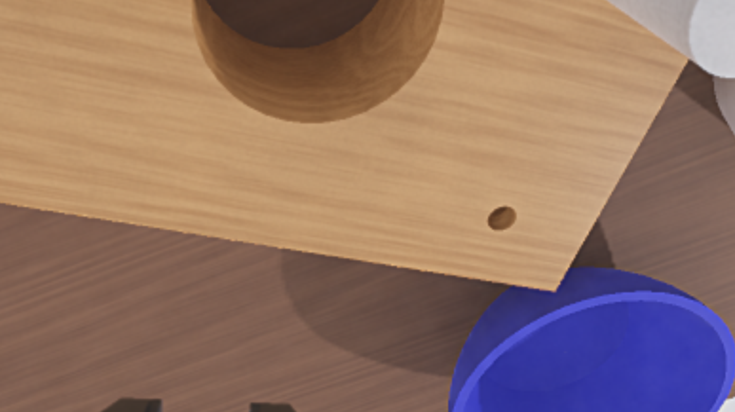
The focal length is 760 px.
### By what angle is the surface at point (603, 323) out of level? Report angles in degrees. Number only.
0

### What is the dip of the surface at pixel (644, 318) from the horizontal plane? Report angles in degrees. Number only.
53

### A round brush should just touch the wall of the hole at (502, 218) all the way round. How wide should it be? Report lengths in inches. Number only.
0.3

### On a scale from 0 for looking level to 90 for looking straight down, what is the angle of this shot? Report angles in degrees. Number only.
54

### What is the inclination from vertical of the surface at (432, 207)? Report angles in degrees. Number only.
90

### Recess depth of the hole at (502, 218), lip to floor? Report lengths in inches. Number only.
0.2

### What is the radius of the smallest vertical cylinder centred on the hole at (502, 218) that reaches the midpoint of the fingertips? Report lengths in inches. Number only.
3.1

